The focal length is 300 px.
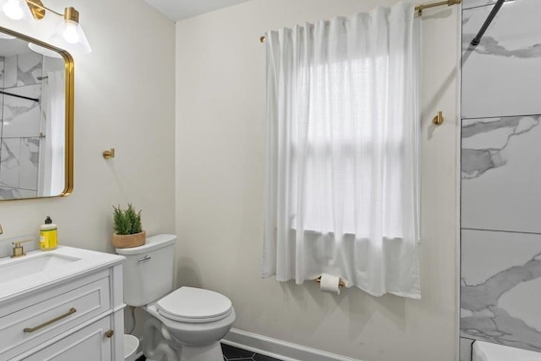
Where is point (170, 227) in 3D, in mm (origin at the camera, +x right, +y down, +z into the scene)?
(-782, 364, 2337)

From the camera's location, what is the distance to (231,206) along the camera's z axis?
86.3 inches

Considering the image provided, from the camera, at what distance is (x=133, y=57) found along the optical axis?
200 cm

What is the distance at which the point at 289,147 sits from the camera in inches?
73.2

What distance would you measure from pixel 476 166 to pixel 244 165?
1.37 metres

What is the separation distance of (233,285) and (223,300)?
15.0 inches

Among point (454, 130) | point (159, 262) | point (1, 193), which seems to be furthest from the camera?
point (159, 262)

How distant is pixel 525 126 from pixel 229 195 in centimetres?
174

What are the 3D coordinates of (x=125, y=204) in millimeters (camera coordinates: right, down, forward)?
(-959, 161, 1969)

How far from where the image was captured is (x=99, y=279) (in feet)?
4.08

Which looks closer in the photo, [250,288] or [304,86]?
[304,86]

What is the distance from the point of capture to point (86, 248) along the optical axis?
5.58 ft

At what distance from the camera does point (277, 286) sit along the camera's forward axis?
206 cm

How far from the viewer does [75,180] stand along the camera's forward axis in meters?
1.66

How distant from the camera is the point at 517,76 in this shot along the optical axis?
4.81 ft

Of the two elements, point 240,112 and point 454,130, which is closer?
point 454,130

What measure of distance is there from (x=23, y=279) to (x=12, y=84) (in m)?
0.92

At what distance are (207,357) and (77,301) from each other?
878 millimetres

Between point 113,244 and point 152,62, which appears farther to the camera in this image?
point 152,62

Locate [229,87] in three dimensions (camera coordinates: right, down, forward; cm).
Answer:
(-30, -67, 217)

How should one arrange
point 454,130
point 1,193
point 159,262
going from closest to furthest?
point 1,193 < point 454,130 < point 159,262

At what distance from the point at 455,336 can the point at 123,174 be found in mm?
2172

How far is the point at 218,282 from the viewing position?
7.39 feet
